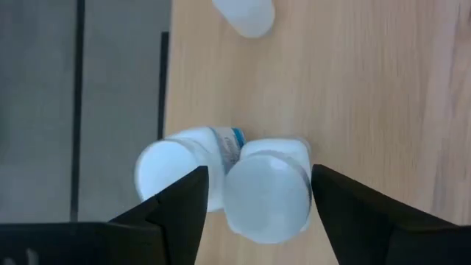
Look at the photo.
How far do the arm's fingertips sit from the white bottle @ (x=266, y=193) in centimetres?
About 1.5 centimetres.

